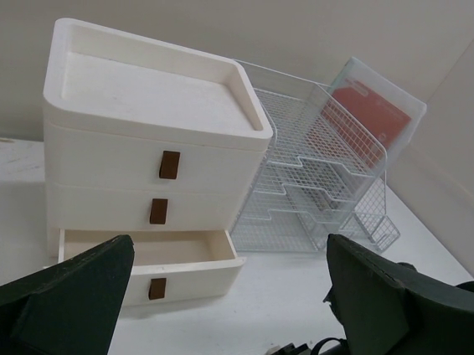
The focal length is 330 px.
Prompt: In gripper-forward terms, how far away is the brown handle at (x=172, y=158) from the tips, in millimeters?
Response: 208 mm

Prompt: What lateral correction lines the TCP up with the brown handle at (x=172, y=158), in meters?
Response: Left: 0.075 m

